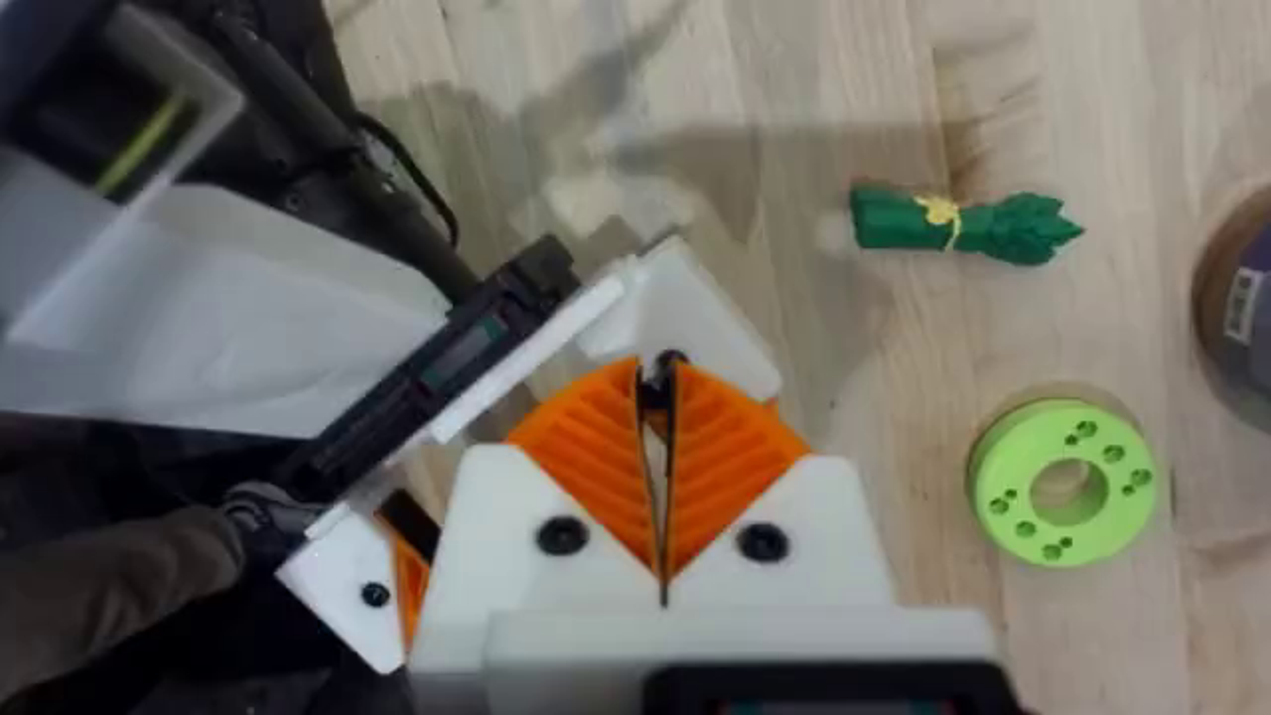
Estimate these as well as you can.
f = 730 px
For the green round disc at pixel [1061, 473], the width is 86 mm.
The estimated depth of the green round disc at pixel [1061, 473] from the camera is 384 mm.
